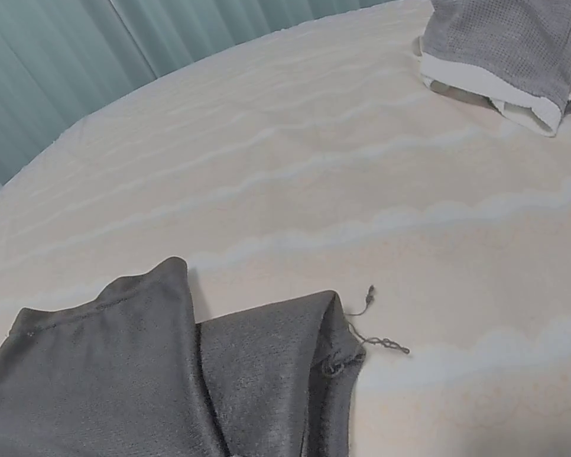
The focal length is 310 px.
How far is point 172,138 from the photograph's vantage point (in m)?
0.39

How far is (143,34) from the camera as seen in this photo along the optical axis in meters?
1.30

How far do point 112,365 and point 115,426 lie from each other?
3.2cm

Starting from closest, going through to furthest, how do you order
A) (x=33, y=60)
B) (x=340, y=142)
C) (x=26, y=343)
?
(x=26, y=343), (x=340, y=142), (x=33, y=60)

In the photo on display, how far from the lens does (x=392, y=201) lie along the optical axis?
0.570ft

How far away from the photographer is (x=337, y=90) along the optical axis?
1.090ft

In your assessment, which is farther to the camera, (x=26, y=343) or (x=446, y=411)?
(x=26, y=343)

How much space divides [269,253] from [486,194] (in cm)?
12.3

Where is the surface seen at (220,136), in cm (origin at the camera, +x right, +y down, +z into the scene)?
(-6.7, -10.0, 32.9)

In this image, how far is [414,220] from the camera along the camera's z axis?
0.16 m

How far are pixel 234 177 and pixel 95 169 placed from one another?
0.32 metres

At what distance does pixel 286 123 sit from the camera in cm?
29.7

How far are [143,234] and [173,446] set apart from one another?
17.5cm

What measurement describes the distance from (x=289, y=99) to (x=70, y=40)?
1.64 m

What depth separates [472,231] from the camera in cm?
14.4

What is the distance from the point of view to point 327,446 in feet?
0.27

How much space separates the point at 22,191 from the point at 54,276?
2.027 ft

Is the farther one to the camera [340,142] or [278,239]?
[340,142]

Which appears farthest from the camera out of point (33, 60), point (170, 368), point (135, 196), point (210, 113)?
point (33, 60)

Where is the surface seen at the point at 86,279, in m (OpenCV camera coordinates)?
(-0.154, 0.034, 0.204)

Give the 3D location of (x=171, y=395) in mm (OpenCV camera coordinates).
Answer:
(-42, 62, 99)

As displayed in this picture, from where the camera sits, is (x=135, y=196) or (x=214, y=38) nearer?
(x=135, y=196)

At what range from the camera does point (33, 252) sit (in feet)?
0.95
